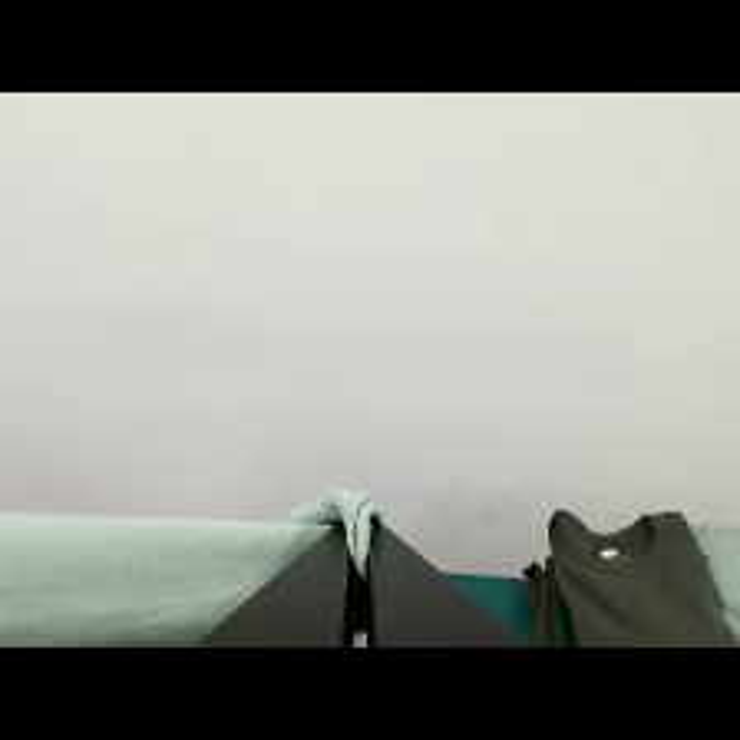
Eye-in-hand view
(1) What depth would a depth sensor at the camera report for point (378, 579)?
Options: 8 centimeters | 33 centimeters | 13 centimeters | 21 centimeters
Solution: 13 centimeters
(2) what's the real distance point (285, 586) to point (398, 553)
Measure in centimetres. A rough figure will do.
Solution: 3 centimeters
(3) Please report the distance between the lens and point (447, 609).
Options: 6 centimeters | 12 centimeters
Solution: 12 centimeters
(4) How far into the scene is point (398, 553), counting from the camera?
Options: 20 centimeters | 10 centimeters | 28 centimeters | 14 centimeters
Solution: 14 centimeters
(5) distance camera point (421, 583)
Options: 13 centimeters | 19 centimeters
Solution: 13 centimeters
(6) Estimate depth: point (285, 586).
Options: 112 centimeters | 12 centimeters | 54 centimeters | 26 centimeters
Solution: 12 centimeters
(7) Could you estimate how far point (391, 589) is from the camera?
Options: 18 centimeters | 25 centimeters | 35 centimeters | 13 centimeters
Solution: 13 centimeters
